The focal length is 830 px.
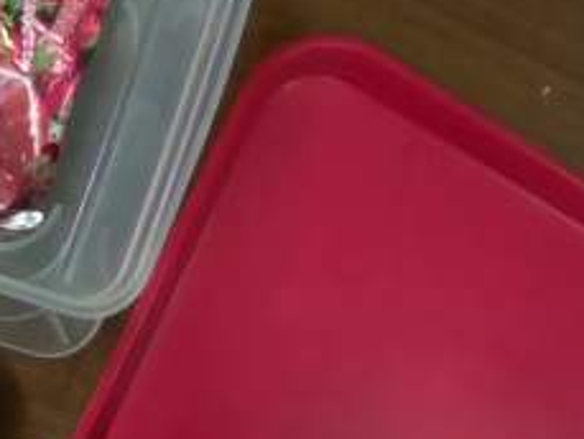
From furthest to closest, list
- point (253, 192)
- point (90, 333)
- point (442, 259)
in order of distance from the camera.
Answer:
point (442, 259)
point (253, 192)
point (90, 333)

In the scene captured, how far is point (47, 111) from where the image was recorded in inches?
12.39

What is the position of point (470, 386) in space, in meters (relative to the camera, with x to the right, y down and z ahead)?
(0.080, 0.078, 0.405)

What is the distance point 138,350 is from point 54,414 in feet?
0.143

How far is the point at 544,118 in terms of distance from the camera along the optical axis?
1.455 feet

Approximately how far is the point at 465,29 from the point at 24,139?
8.95 inches

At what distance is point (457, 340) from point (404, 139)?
0.097m

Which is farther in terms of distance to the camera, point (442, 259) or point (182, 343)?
point (442, 259)

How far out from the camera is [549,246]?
43.3 cm

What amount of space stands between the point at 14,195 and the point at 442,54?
0.729ft

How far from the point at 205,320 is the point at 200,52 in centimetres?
12.8

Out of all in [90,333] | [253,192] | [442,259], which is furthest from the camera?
[442,259]

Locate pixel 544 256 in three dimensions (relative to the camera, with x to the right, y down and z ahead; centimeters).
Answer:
(11.8, 1.9, 43.1)

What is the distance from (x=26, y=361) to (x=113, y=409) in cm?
4.1

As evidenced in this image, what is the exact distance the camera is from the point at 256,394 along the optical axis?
360 mm

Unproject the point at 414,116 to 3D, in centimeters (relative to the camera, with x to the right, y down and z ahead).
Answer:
(5.4, -4.7, 40.8)

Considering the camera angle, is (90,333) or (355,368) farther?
(355,368)

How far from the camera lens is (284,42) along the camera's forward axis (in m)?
0.390

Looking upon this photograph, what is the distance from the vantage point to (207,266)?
35.8 cm

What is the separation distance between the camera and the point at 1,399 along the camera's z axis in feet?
1.037

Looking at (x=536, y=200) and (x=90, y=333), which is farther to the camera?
(x=536, y=200)

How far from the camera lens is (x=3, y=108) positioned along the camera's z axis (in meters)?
0.309

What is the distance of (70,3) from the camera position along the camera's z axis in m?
0.323
